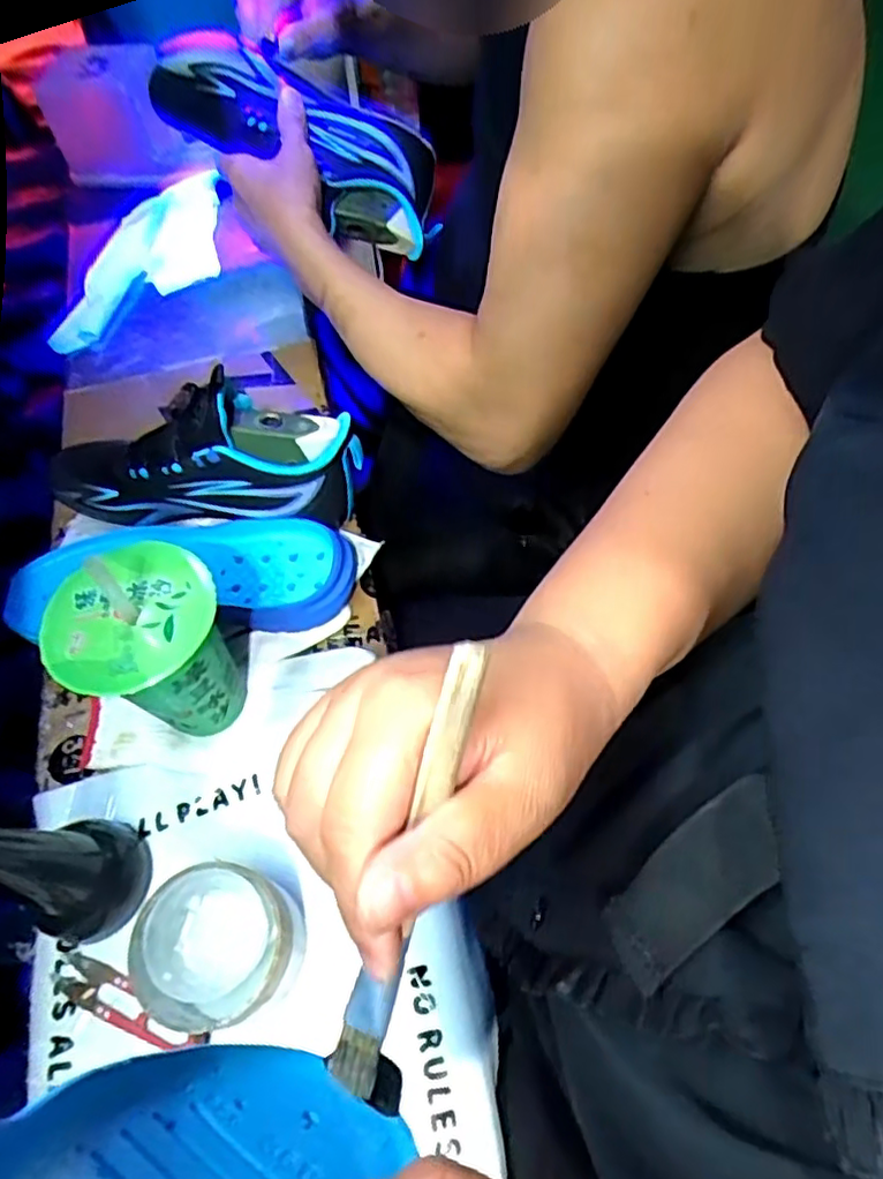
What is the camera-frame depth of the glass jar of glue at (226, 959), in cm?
40.2
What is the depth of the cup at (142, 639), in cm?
44.1
